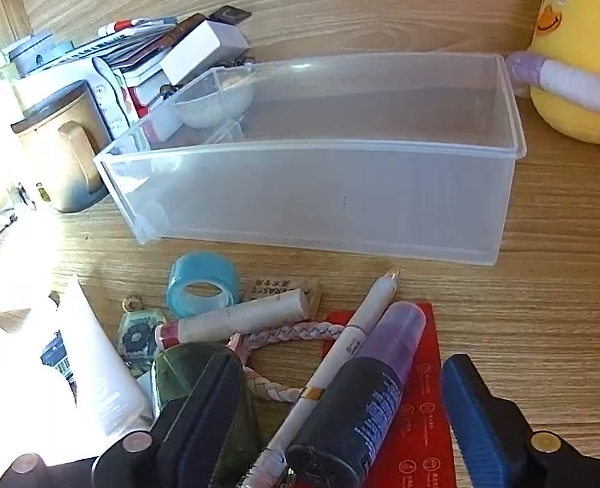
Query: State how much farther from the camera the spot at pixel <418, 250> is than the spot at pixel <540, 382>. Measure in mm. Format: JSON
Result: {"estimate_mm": 71}
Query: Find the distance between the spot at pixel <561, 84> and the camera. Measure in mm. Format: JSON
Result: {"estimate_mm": 212}
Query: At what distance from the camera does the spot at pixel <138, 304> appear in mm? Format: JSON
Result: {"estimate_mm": 239}
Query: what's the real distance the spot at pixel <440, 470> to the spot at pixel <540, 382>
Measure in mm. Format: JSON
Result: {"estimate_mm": 70}
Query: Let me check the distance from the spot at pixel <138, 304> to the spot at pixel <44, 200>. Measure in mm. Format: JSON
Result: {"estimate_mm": 302}
